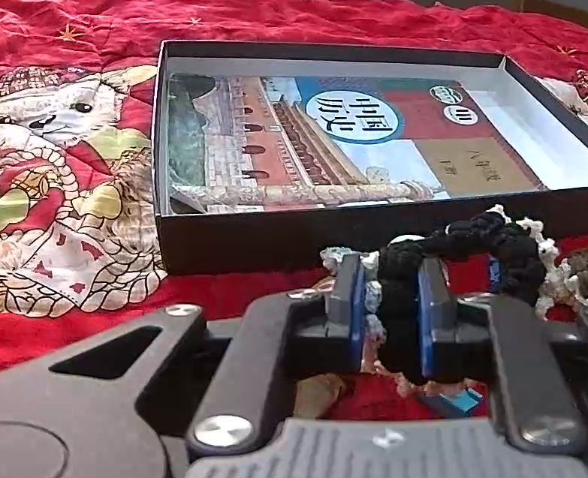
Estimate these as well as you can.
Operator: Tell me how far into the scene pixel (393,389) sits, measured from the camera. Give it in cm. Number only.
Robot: 25.1
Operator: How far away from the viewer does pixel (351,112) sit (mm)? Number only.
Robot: 426
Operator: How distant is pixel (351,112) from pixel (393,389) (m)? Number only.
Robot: 0.243
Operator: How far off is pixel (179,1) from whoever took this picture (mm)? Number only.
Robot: 573
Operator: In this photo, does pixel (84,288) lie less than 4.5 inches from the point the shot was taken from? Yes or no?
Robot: no
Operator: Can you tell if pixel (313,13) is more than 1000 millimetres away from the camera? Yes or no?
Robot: no
